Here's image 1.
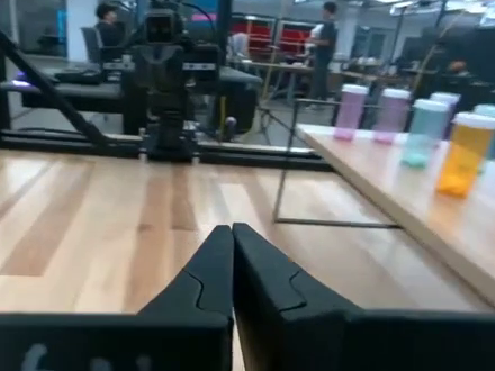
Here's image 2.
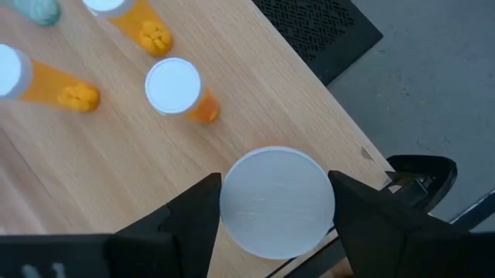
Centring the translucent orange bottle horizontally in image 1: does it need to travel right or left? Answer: Left.
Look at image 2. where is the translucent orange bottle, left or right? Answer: Left.
